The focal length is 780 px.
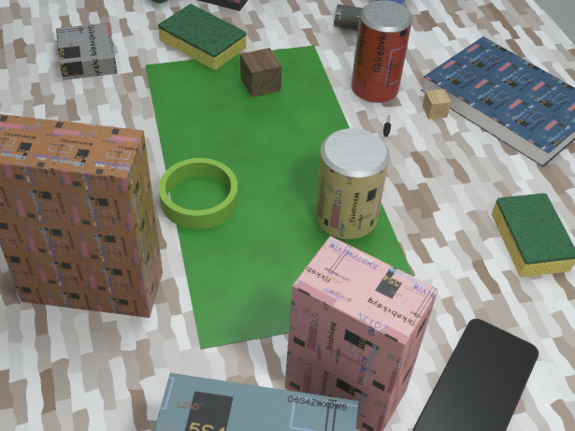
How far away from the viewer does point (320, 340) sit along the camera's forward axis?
0.671 metres

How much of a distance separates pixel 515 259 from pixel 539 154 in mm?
177

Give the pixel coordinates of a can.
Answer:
[380, 50]

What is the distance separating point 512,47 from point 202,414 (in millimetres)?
761

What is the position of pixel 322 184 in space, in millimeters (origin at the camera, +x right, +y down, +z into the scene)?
(38, -34, 849)

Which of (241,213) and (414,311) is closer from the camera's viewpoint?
(414,311)

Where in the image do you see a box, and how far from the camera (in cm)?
[86,50], 105.5 cm

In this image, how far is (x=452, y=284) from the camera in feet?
2.812

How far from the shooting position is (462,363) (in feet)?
2.570

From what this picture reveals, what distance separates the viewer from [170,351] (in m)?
0.788

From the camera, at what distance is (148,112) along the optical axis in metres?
1.021

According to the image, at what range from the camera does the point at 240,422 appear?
646 mm

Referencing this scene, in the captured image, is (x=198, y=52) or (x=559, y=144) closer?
(x=559, y=144)

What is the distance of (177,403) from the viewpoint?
2.149 feet

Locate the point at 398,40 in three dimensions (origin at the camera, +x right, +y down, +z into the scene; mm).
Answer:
(139, -218, 974)

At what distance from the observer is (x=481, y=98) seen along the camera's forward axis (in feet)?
3.373

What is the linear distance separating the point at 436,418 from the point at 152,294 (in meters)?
0.311

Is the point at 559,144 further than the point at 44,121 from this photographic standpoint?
Yes

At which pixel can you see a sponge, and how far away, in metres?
(534, 235), 0.869 metres

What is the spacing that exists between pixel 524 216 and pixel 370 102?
0.903 feet
